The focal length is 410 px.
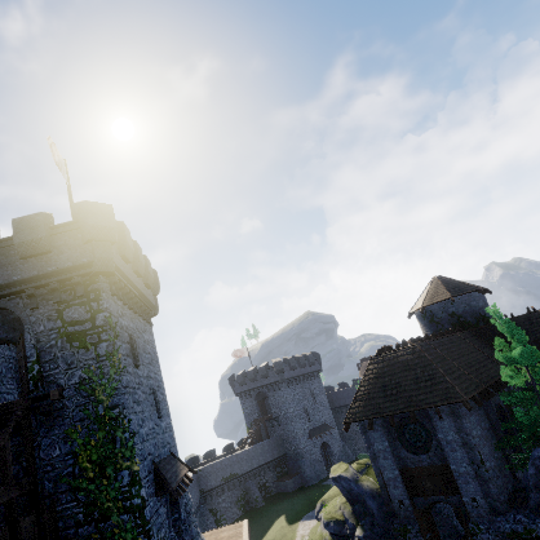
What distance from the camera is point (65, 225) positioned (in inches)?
693

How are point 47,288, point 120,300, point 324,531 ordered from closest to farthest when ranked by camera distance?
point 47,288, point 120,300, point 324,531

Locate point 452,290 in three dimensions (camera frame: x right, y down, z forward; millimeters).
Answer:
(14402, 1645, 34507)

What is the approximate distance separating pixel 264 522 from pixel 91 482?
1506 inches

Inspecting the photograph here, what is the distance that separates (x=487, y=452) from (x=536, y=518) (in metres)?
3.08

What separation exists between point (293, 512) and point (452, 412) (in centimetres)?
3223

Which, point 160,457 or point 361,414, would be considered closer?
point 160,457

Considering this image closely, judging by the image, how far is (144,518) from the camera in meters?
15.0

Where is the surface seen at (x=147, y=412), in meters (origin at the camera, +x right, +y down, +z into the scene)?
(-5.87, 6.82, 19.27)

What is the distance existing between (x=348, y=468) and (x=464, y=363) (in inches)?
372

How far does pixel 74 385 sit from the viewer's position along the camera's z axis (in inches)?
631

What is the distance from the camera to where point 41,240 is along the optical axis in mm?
16824

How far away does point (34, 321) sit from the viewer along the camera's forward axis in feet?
54.7

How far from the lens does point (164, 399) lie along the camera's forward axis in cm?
2433

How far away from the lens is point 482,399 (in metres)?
23.9

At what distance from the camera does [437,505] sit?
2443cm

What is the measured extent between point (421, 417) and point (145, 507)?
14.8m

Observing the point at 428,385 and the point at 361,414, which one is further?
the point at 361,414

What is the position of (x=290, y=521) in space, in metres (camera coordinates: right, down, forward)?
(1.91, 26.56, 44.16)

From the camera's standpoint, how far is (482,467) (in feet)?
68.9

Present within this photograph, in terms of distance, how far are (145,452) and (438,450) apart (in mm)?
14976

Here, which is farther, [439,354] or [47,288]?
[439,354]

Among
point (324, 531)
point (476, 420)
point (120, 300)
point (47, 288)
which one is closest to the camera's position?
point (47, 288)
